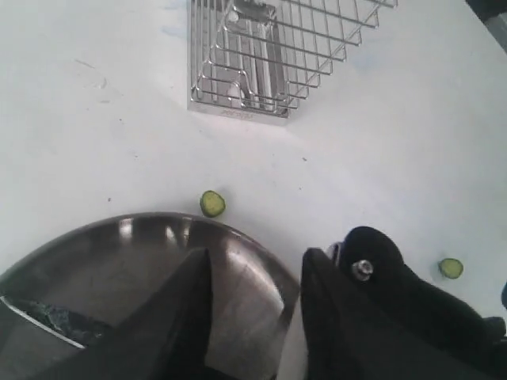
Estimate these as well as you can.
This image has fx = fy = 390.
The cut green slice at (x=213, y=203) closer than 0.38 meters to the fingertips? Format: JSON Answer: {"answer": true}
